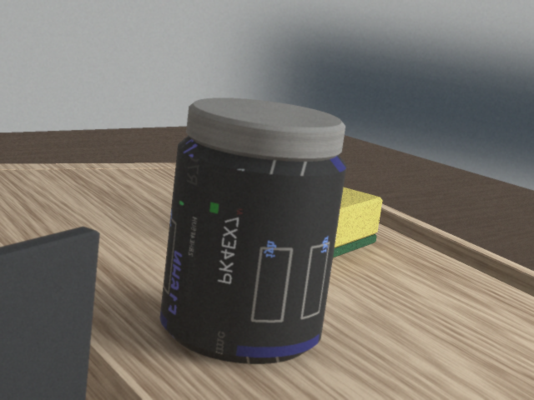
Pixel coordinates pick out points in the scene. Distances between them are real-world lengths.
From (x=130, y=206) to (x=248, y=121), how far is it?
0.275m

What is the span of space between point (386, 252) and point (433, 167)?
5.425 metres

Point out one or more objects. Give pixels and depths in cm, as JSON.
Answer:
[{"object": "jar", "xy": [253, 229], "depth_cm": 41.6}]

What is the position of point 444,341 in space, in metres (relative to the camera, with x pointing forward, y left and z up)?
(0.496, -0.090, -0.072)

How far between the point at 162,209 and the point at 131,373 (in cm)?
26.8

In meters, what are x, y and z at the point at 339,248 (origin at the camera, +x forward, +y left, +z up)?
(0.614, -0.045, -0.031)

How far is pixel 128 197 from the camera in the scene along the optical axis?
0.694 meters

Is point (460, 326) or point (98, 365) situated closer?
point (98, 365)

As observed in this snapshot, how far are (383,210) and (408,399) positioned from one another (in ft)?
1.375

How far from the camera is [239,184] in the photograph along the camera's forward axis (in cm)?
41.2

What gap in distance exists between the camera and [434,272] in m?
0.610

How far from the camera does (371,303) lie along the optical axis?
53.8 centimetres

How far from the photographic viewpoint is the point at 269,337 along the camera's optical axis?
1.412 ft

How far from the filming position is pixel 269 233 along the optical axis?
41.7 centimetres

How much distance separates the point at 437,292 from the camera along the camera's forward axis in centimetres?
57.1

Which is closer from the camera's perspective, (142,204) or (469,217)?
(142,204)

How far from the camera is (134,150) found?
536.5 cm

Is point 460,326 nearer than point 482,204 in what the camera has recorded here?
Yes
